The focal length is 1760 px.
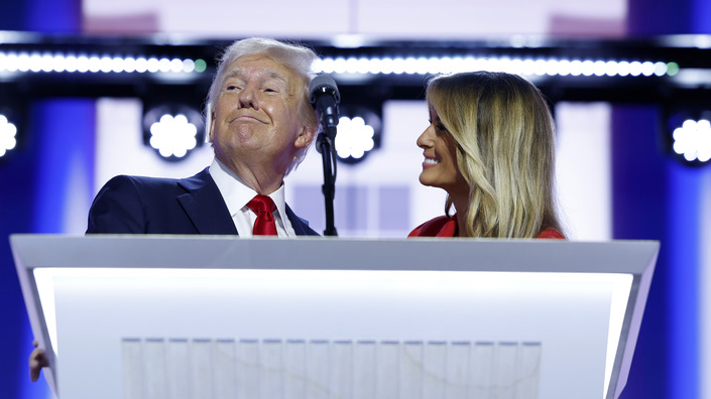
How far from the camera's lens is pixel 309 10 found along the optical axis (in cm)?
740

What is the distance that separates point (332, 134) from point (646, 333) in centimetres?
549

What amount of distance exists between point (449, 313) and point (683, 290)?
22.5 feet

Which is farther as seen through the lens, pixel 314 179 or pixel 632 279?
pixel 314 179

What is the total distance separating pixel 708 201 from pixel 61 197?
3.14 m

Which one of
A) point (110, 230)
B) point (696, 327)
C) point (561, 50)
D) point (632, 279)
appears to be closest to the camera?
point (632, 279)

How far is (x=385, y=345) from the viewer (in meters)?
1.75

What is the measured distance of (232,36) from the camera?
7.07 meters

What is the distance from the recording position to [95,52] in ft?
23.5

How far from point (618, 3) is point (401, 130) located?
1600 millimetres

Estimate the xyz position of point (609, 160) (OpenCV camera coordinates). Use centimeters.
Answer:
(124, -19, 859)

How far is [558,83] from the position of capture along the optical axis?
7.38 metres

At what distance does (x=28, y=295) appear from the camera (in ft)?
5.59

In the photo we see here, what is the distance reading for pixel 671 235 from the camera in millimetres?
8519

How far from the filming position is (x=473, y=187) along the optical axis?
11.8 feet

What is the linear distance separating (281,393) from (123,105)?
7040 mm

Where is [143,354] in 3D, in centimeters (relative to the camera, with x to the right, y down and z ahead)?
(-21, 15, 173)

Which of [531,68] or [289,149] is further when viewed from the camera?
[531,68]

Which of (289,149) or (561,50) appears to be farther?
(561,50)

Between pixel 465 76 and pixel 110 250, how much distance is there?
2.28 metres

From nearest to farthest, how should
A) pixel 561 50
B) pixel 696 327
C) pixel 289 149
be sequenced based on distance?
pixel 289 149
pixel 561 50
pixel 696 327

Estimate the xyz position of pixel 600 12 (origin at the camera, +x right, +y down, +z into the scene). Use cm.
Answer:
(103, -78, 738)

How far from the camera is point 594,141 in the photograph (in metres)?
8.57
